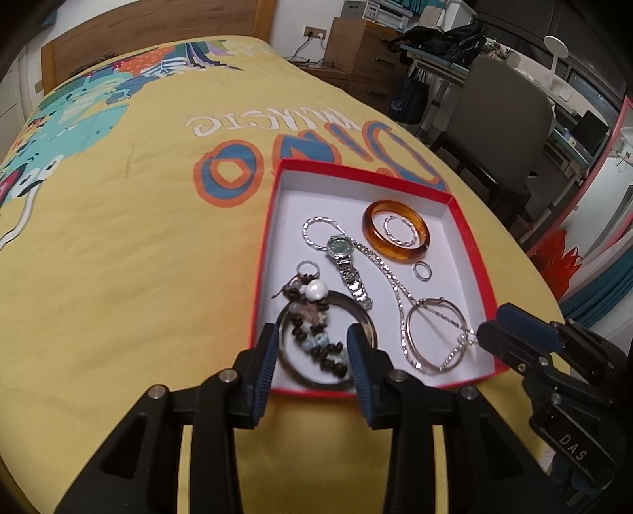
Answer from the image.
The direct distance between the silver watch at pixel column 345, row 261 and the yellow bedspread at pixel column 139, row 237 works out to 187 millimeters.
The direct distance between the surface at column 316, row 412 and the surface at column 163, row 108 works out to 540 millimeters.
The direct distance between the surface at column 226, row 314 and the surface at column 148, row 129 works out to 350 millimeters.
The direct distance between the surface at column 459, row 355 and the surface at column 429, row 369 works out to 37 millimeters.
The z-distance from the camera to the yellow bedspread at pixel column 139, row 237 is 175 millimeters.
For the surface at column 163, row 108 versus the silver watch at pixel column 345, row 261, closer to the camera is the silver watch at pixel column 345, row 261.
